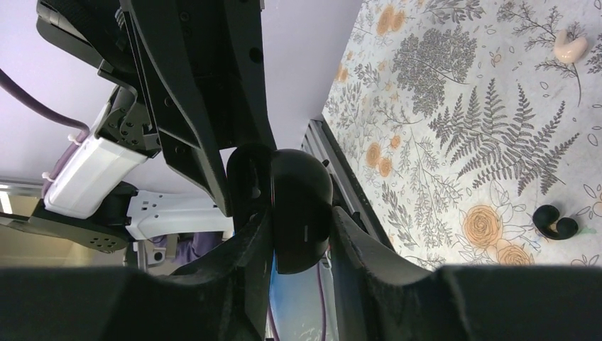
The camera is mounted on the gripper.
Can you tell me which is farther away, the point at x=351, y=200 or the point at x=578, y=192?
point at x=351, y=200
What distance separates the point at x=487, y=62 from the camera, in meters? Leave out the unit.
0.299
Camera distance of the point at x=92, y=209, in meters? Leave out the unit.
0.394
